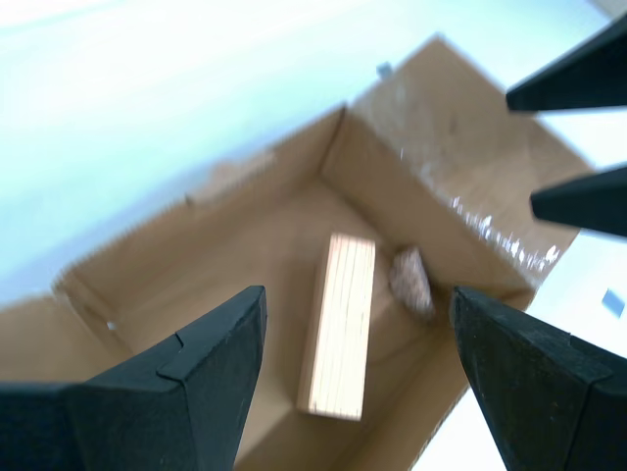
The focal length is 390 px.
Quick one: point (482, 400) nearer the lens than point (189, 433)? Answer yes or no.
no

I need to know if point (211, 447) is closer than 9.9 cm to the camera. Answer yes or no.
yes

quick q: point (132, 378) under 2 cm from the cam? Answer yes or no.
no

Depth estimate for point (456, 349), please. A rough figure will do.
~30 cm

distance from point (456, 349) to point (530, 409)? A rough figure will do.
~25 cm

Where along the depth axis is point (563, 354), counting from the camera? A rough figure will do.
~6 cm

Is point (530, 409) more than 9 cm from where the picture was taken? Answer yes or no.
no

